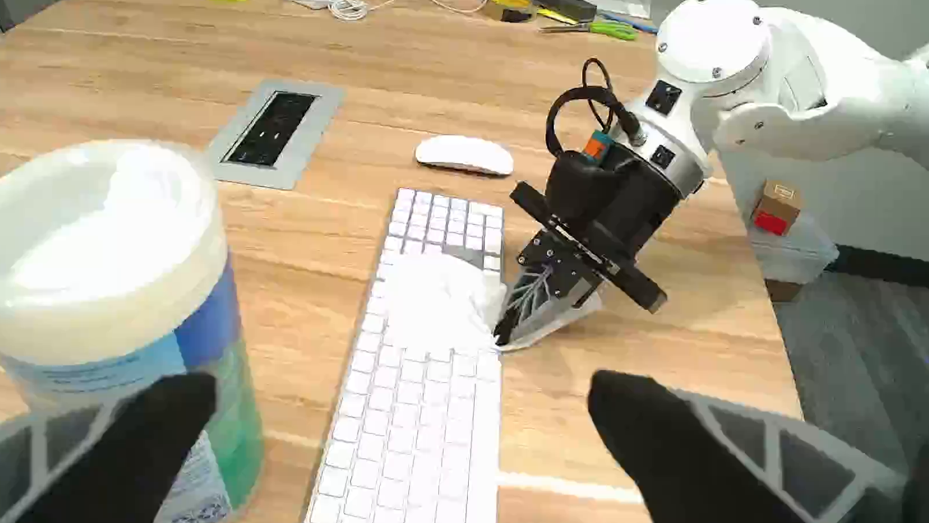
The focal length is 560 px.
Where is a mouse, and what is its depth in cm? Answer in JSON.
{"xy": [466, 154], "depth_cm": 64.2}
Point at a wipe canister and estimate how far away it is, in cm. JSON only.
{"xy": [91, 265], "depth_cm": 19.3}
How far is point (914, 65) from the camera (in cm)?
37.0
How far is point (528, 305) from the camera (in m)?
0.429
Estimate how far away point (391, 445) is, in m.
0.365
